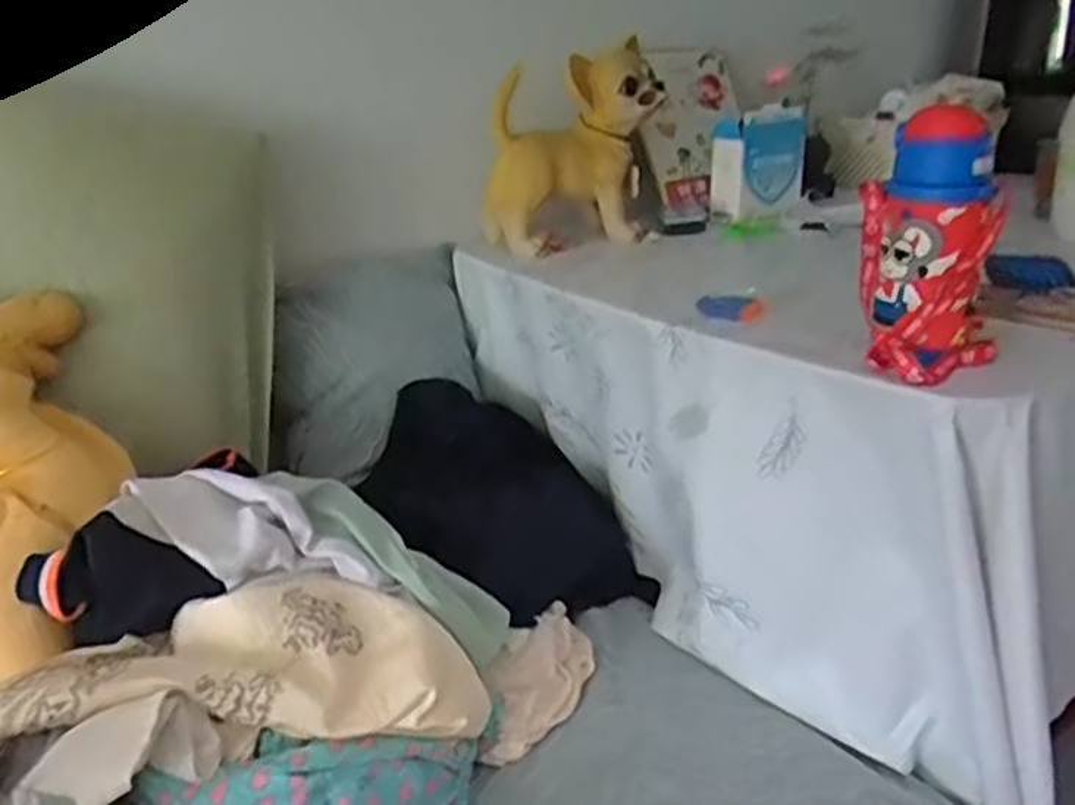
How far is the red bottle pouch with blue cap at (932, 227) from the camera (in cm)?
65.6
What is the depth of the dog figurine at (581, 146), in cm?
111.5
